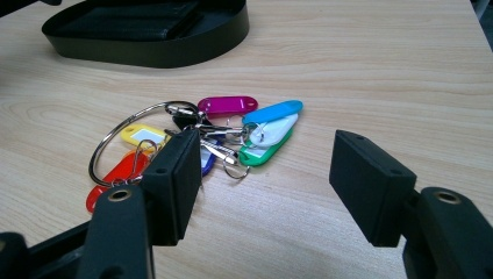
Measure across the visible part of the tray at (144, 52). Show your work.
Real size ≈ 25.6 cm
Edge pixels: (43, 34), (247, 34)
Size in pixels = 247 - 43 = 204 px
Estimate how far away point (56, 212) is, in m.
0.161
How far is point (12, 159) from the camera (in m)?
0.203
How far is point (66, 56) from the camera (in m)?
0.324
